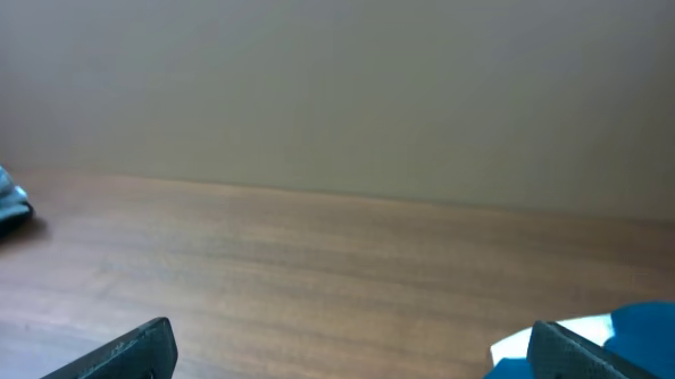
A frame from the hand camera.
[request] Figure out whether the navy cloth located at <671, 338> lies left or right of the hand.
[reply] right
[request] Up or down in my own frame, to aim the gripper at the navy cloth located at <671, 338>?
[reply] down
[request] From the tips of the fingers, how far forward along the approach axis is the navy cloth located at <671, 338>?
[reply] roughly 17.0 cm
